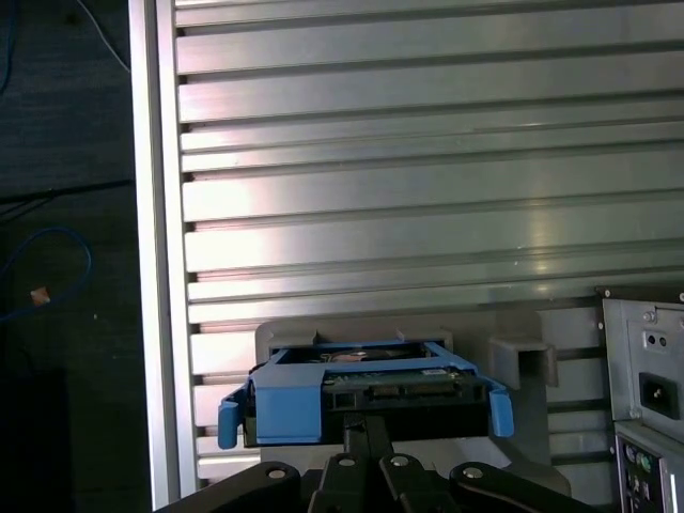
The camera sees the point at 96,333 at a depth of 114 centimetres.
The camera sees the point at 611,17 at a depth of 33 centimetres.
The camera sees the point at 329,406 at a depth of 17 centimetres.
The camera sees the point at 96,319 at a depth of 114 centimetres.
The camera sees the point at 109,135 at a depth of 118 centimetres.
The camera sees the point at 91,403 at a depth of 113 centimetres.
